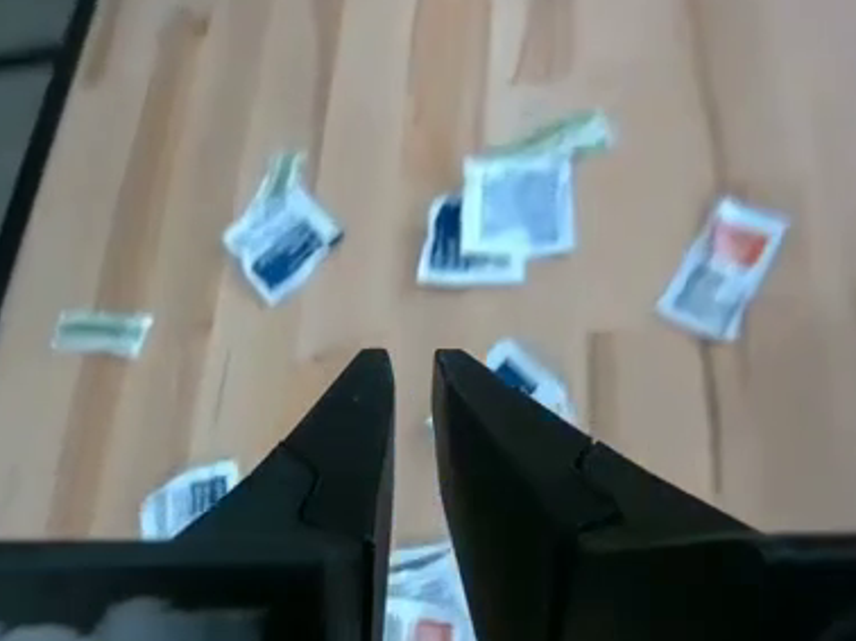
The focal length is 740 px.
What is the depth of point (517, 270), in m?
0.331
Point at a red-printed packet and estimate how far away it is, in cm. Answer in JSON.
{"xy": [730, 257], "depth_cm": 30.4}
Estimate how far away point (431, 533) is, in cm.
31.1
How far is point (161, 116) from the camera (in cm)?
44.6
